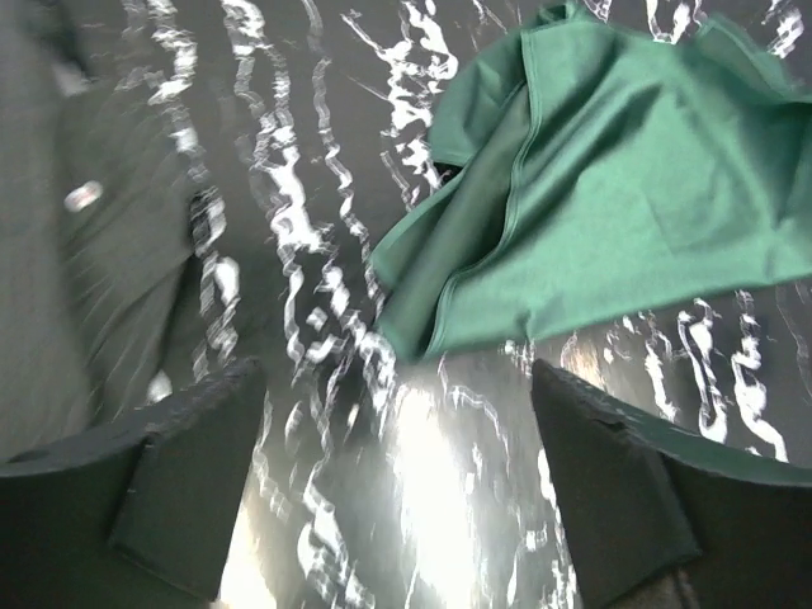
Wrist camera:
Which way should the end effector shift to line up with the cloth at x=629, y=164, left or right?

right

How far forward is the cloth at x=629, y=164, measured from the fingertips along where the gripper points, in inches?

9.7 in

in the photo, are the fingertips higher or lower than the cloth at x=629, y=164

lower

